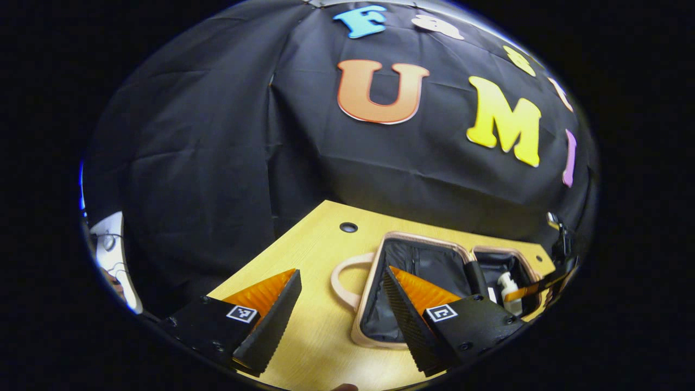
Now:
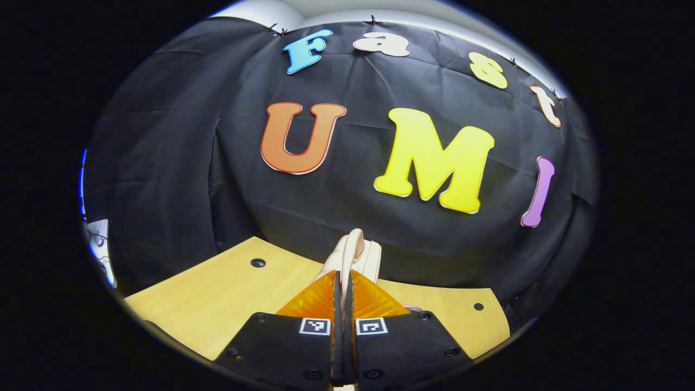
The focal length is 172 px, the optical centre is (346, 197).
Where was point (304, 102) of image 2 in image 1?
[382, 61]
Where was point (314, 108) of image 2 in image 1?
[395, 67]
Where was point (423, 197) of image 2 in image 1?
[504, 149]
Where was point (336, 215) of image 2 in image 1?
[430, 165]
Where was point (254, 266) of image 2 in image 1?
[345, 232]
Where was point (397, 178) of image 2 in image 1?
[484, 131]
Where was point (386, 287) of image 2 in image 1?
[473, 240]
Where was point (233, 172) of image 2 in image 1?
[300, 129]
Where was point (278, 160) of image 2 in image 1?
[362, 111]
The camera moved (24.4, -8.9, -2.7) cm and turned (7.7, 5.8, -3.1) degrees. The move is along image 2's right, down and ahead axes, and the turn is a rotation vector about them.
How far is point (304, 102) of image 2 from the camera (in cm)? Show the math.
In image 1: (382, 61)
Lens distortion: too large to triangulate
Depth ≈ 48.4 cm
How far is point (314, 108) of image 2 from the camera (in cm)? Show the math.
In image 1: (395, 67)
Lens distortion: too large to triangulate
Depth ≈ 47.9 cm
